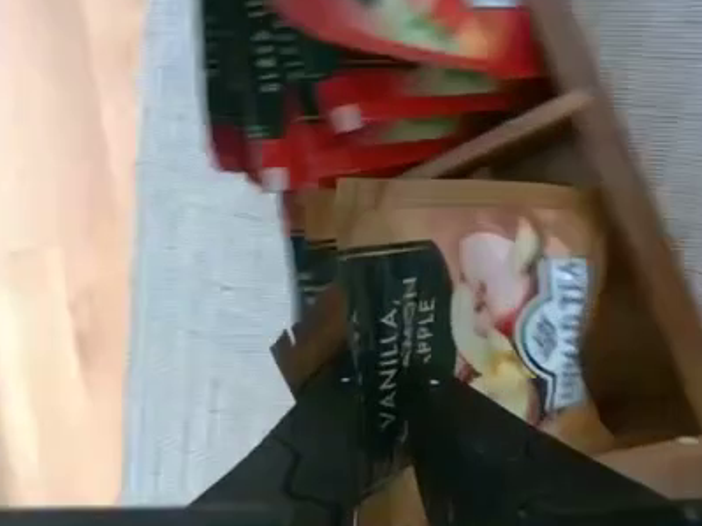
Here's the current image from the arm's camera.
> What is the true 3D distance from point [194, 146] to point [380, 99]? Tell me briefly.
13.7 cm
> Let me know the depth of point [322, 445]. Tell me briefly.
7.0 cm.
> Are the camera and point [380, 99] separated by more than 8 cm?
yes
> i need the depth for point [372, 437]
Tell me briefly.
Approximately 9.1 cm.
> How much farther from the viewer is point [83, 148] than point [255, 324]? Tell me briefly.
By about 3.8 cm.
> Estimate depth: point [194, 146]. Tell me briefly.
It's 23.4 cm away.
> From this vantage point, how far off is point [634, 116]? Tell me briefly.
Estimated at 16.2 cm.
